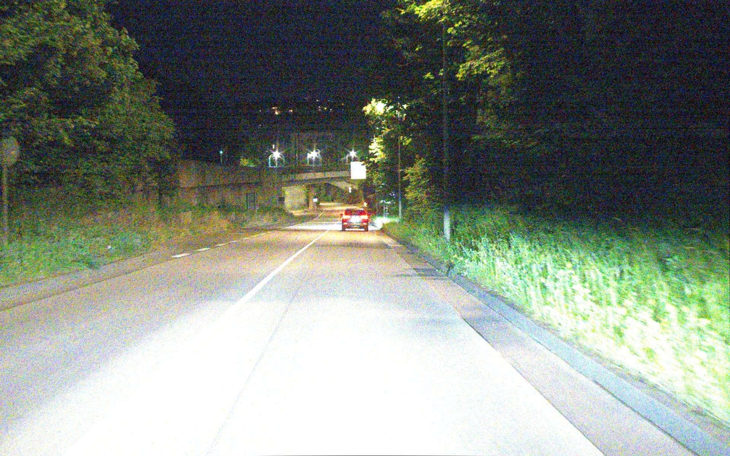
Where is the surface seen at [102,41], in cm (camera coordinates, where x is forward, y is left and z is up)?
(2867, 572, 397)

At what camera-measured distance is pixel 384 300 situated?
21.0m

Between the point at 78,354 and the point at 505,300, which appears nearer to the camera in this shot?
the point at 78,354

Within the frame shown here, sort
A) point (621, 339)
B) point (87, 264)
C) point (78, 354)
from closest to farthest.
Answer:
point (621, 339) → point (78, 354) → point (87, 264)

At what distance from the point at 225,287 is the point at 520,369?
1260cm

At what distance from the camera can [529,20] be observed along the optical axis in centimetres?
2801

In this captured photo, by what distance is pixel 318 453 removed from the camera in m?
8.09

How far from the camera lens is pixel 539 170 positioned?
2959 cm

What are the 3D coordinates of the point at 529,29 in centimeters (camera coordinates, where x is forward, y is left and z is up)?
(2851, -366, 422)

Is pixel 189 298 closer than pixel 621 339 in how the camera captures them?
No

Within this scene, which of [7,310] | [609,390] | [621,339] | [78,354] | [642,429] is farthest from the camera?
[7,310]

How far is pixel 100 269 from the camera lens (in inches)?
995

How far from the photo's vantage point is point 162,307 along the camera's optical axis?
62.9 feet

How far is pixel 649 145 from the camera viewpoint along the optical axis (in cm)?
2143

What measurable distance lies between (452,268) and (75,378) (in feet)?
62.0

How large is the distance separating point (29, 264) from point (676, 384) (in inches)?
647

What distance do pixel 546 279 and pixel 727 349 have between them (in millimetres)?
8362

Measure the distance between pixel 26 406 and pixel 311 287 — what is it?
14392mm

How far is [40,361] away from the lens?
1267 cm

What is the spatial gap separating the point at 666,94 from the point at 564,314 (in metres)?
11.6

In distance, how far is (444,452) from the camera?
320 inches

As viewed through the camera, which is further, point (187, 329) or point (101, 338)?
point (187, 329)

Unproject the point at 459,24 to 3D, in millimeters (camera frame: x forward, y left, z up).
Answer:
(34643, -2568, 5251)
